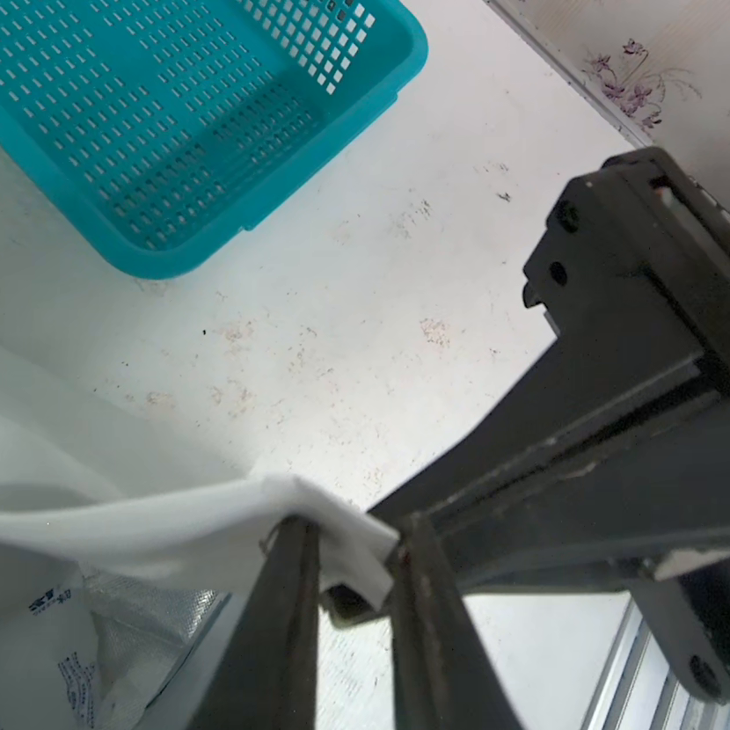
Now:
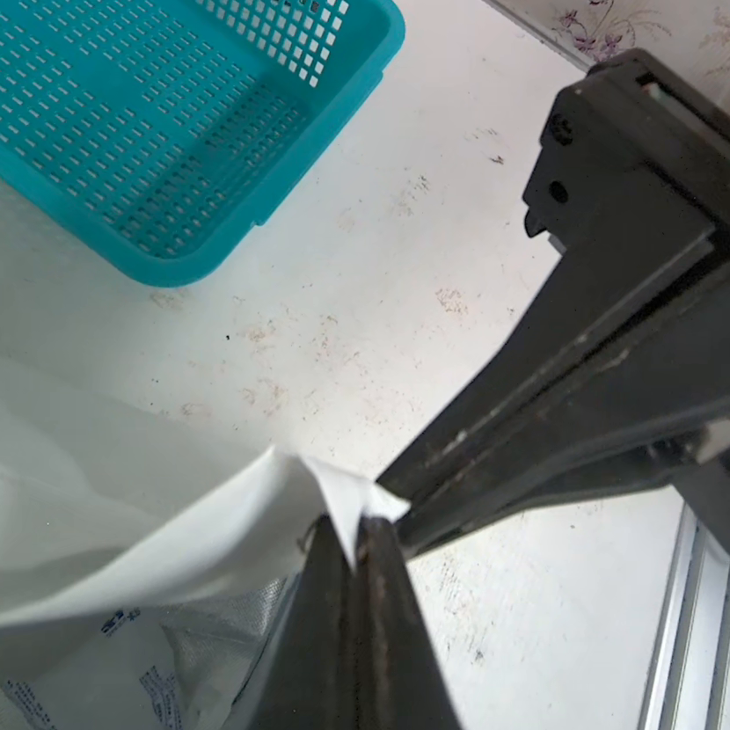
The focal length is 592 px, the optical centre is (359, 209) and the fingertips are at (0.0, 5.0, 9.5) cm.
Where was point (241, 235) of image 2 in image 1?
[228, 237]
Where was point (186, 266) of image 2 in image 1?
[168, 261]
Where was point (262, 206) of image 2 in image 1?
[254, 211]
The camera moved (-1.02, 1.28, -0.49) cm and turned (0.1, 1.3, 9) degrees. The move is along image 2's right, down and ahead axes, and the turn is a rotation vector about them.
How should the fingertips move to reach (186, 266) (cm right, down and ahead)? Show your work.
Match in image 1: (168, 261)
Lens distortion: small
With the camera's turn undone = (168, 261) rotated by (-0.1, -1.3, -9) degrees = (164, 293)
Shift in y = 293 - 266 = 27 px
Pixels from centre = 293 - 209 = 84 px
Depth = (focal length * move down - pixels from centre * move ahead) / shift = (592 * 1.28 - 84 * (-0.49)) / 27 = (757.76 - (-41.16)) / 27 = 798.92 / 27 = 29.6 cm
Right of the camera: about -8.6 cm
Down from the camera: about 2.7 cm
Offset = (right, down, depth) - fingertips = (-8.6, 2.7, 29.6) - (0.0, 5.0, 9.5) = (-8.6, -2.3, 20.1) cm
Between the fingers? no
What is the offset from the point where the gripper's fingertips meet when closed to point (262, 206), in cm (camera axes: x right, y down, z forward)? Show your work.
Match in image 1: (254, 211)
Lens distortion: small
With the camera's turn undone = (254, 211) rotated by (-0.1, -1.3, -9) degrees = (242, 230)
Shift in y = 230 - 206 = 24 px
Pixels from centre = 230 - 209 = 21 px
Depth = (focal length * move down - pixels from centre * move ahead) / shift = (592 * 1.28 - 21 * (-0.49)) / 24 = (757.76 - (-10.29)) / 24 = 768.05 / 24 = 32.0 cm
Right of the camera = (x - centre x) * depth / focal length = (262 - 359) * 32.0 / 592 = -5.2 cm
Down from the camera = (y - centre y) * depth / focal length = (206 - 209) * 32.0 / 592 = -0.2 cm
Offset = (right, down, depth) - fingertips = (-5.2, -0.2, 32.0) - (0.0, 5.0, 9.5) = (-5.2, -5.2, 22.5) cm
Between the fingers? no
